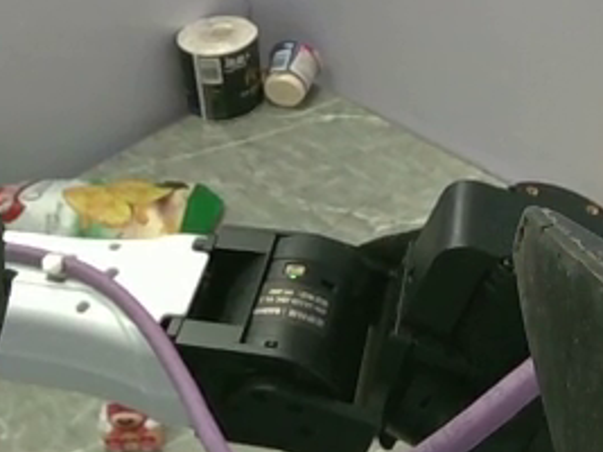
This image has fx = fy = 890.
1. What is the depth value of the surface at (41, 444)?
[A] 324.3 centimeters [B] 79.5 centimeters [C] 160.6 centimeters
B
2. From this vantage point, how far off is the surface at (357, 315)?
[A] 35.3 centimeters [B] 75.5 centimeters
A
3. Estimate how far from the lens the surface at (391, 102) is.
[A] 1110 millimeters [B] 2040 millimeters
A
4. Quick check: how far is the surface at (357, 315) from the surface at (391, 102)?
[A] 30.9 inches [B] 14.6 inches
A
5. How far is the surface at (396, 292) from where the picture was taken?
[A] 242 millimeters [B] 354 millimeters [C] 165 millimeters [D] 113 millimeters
B
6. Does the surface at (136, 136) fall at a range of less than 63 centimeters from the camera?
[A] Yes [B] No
B
